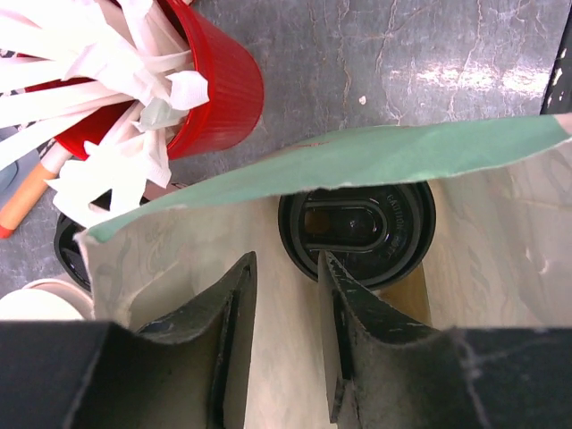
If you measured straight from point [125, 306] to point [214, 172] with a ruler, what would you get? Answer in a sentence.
Taking depth into account, point [125, 306] and point [214, 172] are 26.8 centimetres apart.
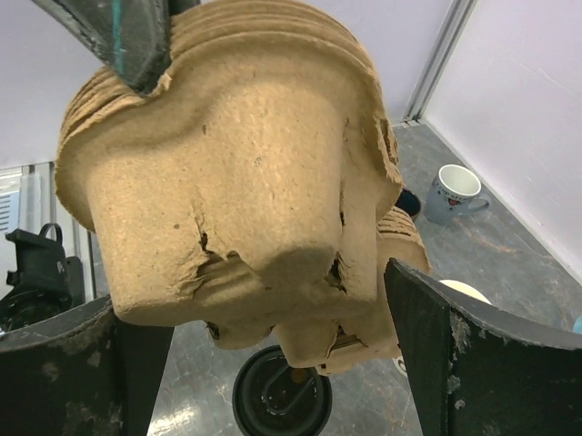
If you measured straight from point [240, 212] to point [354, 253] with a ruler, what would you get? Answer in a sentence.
Taking depth into account, point [240, 212] and point [354, 253] are 3.4 centimetres apart.
